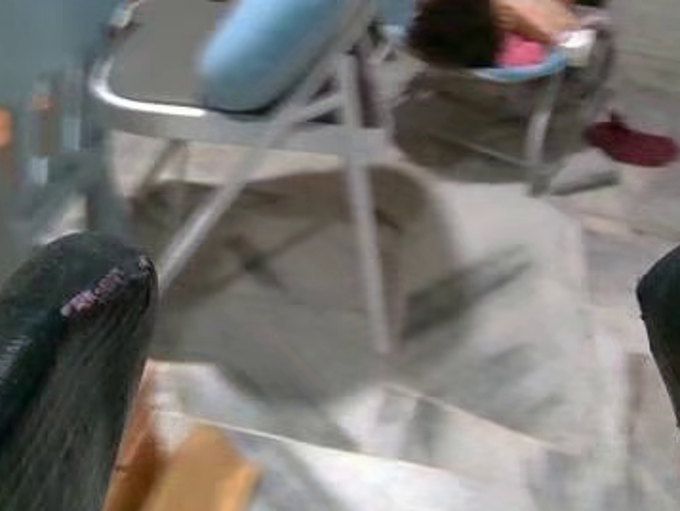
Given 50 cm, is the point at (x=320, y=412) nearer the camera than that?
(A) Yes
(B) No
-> B
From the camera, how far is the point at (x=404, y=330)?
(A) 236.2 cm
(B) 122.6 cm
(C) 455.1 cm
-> B
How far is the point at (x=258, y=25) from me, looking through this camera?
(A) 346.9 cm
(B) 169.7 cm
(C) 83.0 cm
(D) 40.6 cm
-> C
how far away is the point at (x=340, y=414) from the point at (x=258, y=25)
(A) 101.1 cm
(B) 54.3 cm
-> B
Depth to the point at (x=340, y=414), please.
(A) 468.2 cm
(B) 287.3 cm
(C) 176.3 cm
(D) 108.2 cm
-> D
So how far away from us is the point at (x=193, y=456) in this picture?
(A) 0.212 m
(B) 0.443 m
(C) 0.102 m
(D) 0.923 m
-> D
